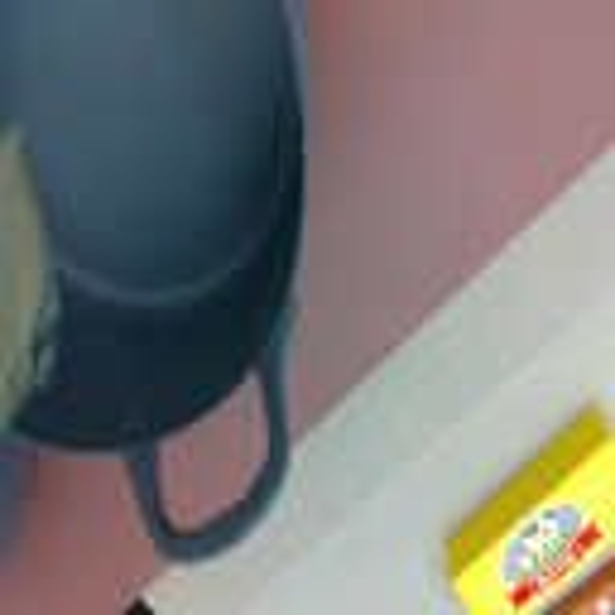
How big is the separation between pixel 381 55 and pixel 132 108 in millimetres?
98

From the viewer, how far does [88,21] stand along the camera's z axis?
0.691ft

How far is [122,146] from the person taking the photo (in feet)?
0.735

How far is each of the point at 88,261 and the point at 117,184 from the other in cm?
2.7

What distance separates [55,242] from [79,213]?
0.043 feet

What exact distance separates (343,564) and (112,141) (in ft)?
0.657

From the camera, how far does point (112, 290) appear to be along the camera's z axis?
0.239m

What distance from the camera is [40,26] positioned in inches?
8.19

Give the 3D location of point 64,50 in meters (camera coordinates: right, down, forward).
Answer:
(-0.087, -0.071, 0.212)

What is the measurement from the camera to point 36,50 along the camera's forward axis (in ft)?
0.689

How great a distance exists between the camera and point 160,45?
0.707 ft

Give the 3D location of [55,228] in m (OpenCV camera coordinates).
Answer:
(-0.098, -0.025, 0.229)

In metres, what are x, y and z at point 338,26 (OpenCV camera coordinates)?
(0.012, -0.083, 0.227)

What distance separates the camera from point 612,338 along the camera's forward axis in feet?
0.961

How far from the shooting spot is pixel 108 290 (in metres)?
0.239

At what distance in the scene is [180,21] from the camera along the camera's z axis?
214mm
